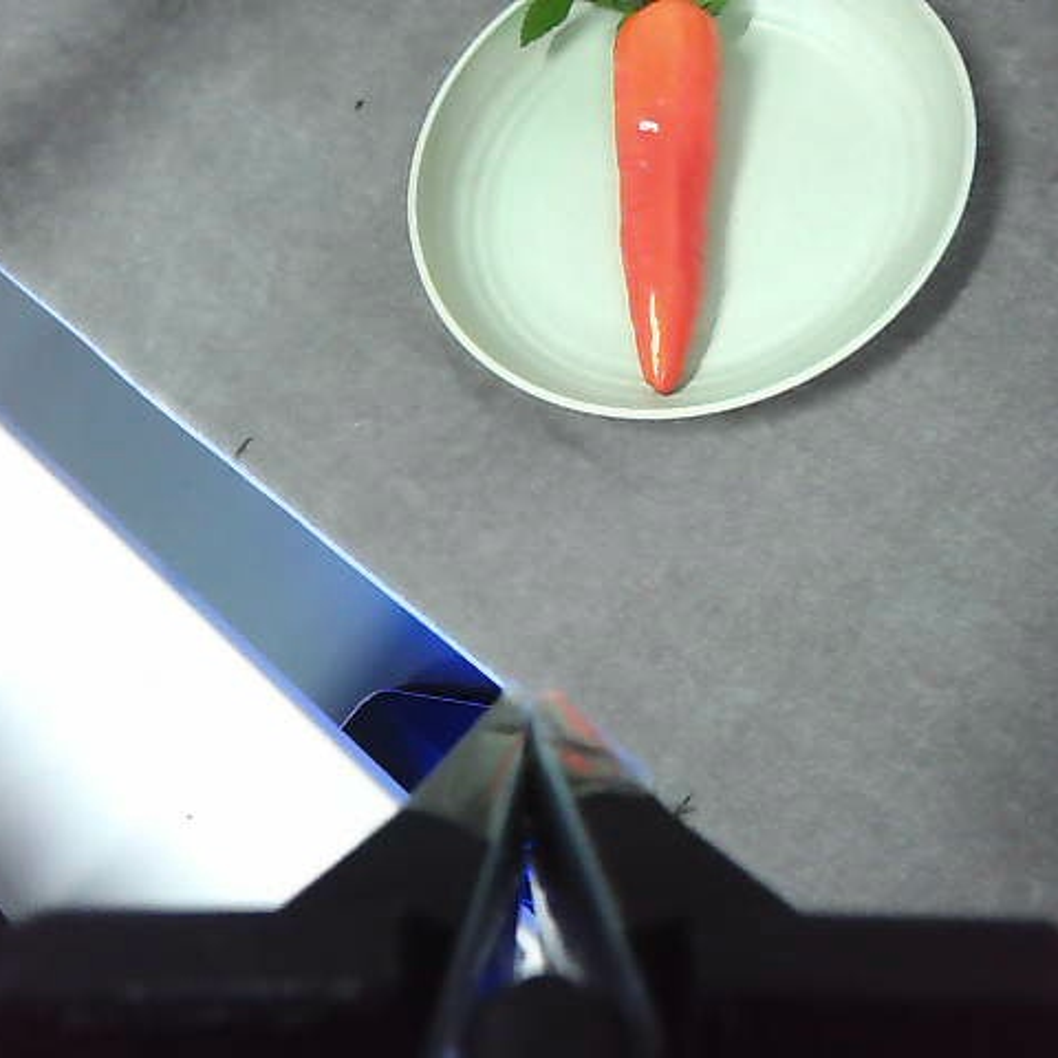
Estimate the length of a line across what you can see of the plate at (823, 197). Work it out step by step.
True span ≈ 19.3 cm
Edge pixels: (408, 210), (964, 210)
Span in the image = 964 - 408 = 556 px
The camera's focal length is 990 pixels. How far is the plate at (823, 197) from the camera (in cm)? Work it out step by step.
Distance from the camera = focal length · true span / span in the image = 990 · 19.3 / 556 = 34.4 cm
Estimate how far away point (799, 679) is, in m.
0.32
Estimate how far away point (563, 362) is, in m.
0.36
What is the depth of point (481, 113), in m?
0.39
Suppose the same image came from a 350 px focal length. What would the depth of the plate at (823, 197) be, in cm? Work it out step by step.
Distance from the camera = focal length · true span / span in the image = 350 · 19.3 / 556 = 12.1 cm
